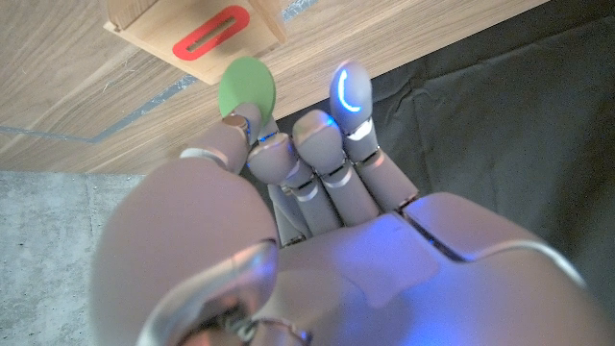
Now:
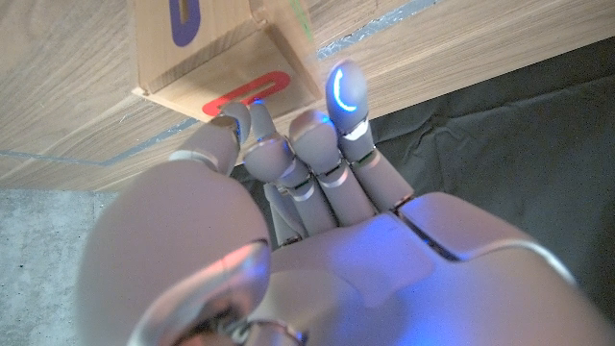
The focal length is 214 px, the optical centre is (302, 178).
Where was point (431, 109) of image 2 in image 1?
[410, 71]
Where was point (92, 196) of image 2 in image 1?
[85, 178]
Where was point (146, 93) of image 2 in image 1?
[117, 29]
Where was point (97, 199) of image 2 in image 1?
[90, 181]
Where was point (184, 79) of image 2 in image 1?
[150, 12]
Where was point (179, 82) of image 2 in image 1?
[146, 16]
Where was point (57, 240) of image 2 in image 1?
[54, 220]
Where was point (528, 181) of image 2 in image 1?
[499, 134]
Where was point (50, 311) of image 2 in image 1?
[54, 286]
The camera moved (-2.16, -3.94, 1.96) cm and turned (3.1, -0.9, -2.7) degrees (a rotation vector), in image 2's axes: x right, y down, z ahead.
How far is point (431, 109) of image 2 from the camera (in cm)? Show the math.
In image 1: (410, 71)
Lens distortion: small, but non-square pixels can throw off triangulation
Depth by eye ≈ 43.7 cm
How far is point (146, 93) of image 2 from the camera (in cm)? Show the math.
In image 1: (117, 29)
Lens distortion: small, but non-square pixels can throw off triangulation
Depth by eye ≈ 12.0 cm
